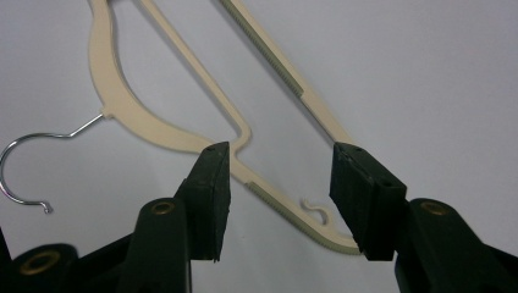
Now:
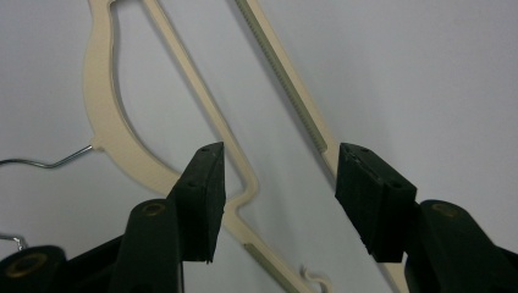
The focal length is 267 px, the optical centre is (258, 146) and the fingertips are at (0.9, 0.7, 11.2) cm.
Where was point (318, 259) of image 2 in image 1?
[315, 191]
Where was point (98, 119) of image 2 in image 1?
[105, 91]
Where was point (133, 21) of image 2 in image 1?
[128, 13]
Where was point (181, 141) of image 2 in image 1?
[181, 103]
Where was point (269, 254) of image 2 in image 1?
[270, 189]
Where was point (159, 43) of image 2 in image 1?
[152, 28]
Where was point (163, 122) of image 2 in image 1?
[163, 90]
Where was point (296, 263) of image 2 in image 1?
[295, 195]
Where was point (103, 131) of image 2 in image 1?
[111, 100]
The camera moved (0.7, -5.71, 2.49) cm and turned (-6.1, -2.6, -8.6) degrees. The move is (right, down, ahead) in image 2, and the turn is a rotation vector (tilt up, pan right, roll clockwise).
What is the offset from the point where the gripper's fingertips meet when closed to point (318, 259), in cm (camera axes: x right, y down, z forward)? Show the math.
In image 1: (315, 191)
Lens distortion: small
With the camera's turn undone = (315, 191) rotated by (6.1, 2.6, 8.6) degrees = (322, 171)
Parallax in y = 171 - 259 = -88 px
Pixels from centre = 171 - 146 = 25 px
Depth = (focal length × move down - pixels from centre × move ahead) / parallax = (267 × (-5.71) - 25 × 2.49) / (-88) = (-1524.57 - 62.25) / (-88) = -1586.82 / (-88) = 18.0 cm
Right of the camera = (x - centre x) × depth / focal length = (318 - 258) × 18.0 / 267 = 4.0 cm
Down from the camera = (y - centre y) × depth / focal length = (259 - 146) × 18.0 / 267 = 7.6 cm
From the fingertips = (right, down, depth) - fingertips = (4.0, 7.6, 18.0) - (0.9, 0.7, 11.2) = (3.1, 6.9, 6.8) cm
Between the fingers? no
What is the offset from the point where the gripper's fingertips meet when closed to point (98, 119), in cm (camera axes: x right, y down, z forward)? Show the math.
In image 1: (105, 91)
Lens distortion: small
With the camera's turn undone = (105, 91) rotated by (6.1, 2.6, 8.6) degrees = (128, 41)
Parallax in y = 41 - 119 = -78 px
Pixels from centre = 41 - 146 = -105 px
Depth = (focal length × move down - pixels from centre × move ahead) / parallax = (267 × (-5.71) - (-105) × 2.49) / (-78) = (-1524.57 - (-261.45)) / (-78) = -1263.12 / (-78) = 16.2 cm
Right of the camera = (x - centre x) × depth / focal length = (98 - 258) × 16.2 / 267 = -9.7 cm
Down from the camera = (y - centre y) × depth / focal length = (119 - 146) × 16.2 / 267 = -1.6 cm
From the fingertips = (right, down, depth) - fingertips = (-9.7, -1.6, 16.2) - (0.9, 0.7, 11.2) = (-10.6, -2.3, 5.0) cm
Between the fingers? no
